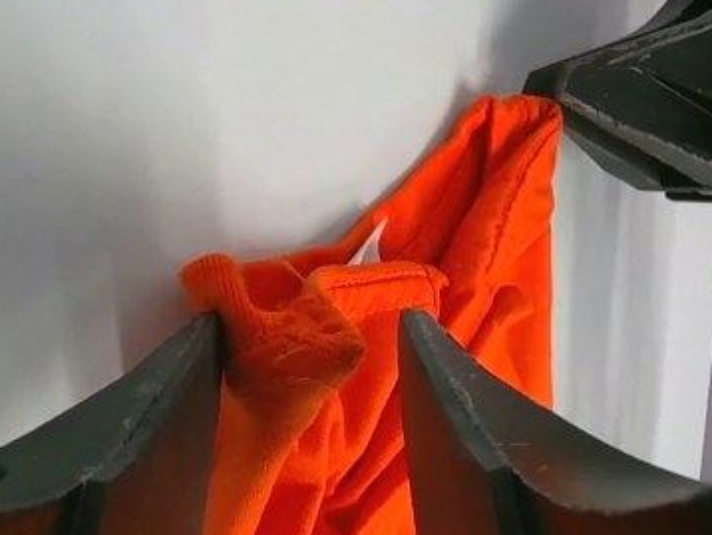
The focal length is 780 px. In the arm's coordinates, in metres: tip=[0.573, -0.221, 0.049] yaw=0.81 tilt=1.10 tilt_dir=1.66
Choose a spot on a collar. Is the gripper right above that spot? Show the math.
Collar: at (293, 321)
Spot straight below the gripper: (303, 319)
Gap right in the picture ≈ 0.001 m
Gap up in the picture ≈ -0.001 m
Picture right, in the arm's axes = (cos(yaw), sin(yaw)) = (cos(0.81), sin(0.81)) = (0.689, 0.724)
Picture up, in the arm's axes = (-sin(yaw), cos(yaw)) = (-0.724, 0.689)
Move = gap right × picture right + gap up × picture up = 0.001 × (0.689, 0.724) + (-0.001) × (-0.724, 0.689) = (0.001, 0.000) m
Goal = tip + move = (0.573, -0.221) + (0.001, 0.000) = (0.574, -0.221) m
Length of the move = √(0.001² + 0.000²) = 0.001 m
Lined up (within 0.02 m)? 0.001 < 0.02, so yes
